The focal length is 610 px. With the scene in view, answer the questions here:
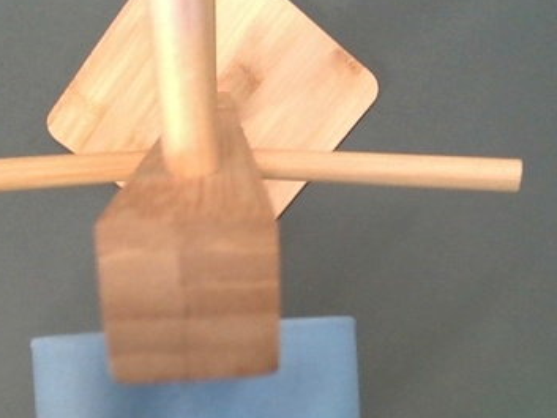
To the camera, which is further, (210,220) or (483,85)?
(483,85)

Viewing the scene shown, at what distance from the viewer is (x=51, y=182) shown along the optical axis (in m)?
0.185

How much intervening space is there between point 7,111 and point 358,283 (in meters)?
0.274

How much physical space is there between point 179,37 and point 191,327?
45mm

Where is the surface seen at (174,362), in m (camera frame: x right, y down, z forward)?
(-0.015, 0.022, 0.086)

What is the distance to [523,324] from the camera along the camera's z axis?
0.474m

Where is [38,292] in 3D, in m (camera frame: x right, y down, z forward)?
(-0.175, 0.061, 0.430)

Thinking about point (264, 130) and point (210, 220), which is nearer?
point (210, 220)

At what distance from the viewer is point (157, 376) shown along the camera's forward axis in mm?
86

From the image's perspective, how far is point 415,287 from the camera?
0.459 metres

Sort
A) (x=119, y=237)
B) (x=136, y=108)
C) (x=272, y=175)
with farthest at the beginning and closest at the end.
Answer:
(x=136, y=108) > (x=272, y=175) > (x=119, y=237)

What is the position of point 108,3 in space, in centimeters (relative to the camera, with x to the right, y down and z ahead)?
(-11.0, -13.1, 39.6)

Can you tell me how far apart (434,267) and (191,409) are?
367 mm

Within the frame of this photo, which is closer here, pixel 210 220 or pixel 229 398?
pixel 210 220

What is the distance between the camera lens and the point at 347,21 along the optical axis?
1.363 ft

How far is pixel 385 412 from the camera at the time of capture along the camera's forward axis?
0.479 m

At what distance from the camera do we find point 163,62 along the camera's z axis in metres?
0.099

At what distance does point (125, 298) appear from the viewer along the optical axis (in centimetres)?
8.2

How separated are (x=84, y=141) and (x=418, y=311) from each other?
27.2 centimetres

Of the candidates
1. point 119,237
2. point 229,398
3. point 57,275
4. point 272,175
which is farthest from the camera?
point 57,275

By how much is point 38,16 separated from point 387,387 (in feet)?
1.198

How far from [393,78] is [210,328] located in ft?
1.205

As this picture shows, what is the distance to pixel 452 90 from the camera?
0.432 m
